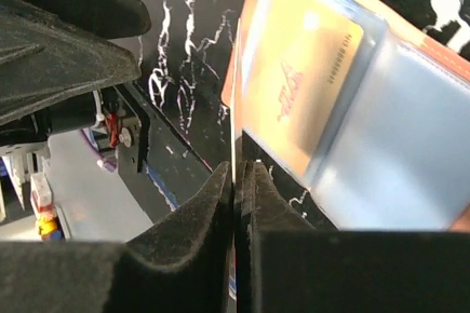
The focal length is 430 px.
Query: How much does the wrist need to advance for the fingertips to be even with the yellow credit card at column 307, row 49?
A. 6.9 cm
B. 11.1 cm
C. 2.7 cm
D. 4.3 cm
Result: A
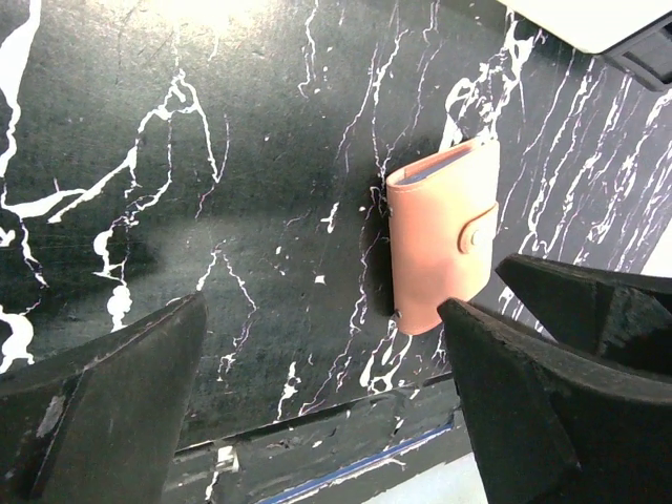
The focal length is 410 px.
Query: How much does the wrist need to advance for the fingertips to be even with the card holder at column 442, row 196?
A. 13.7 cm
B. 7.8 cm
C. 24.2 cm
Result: B
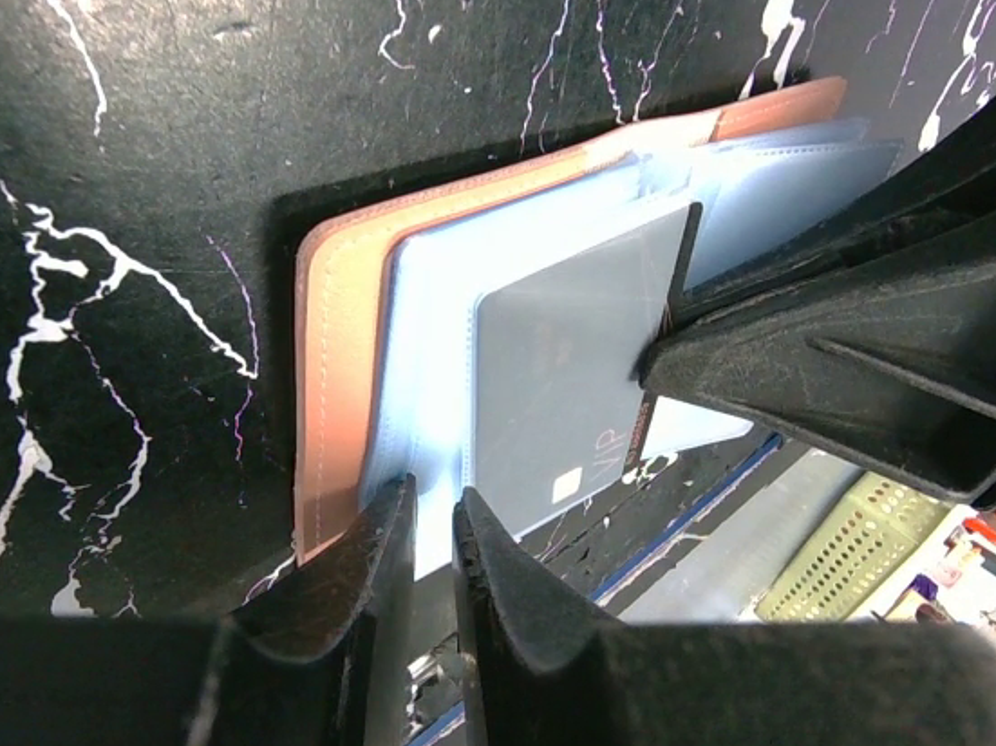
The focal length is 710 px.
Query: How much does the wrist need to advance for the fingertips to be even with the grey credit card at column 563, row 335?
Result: 1.9 cm
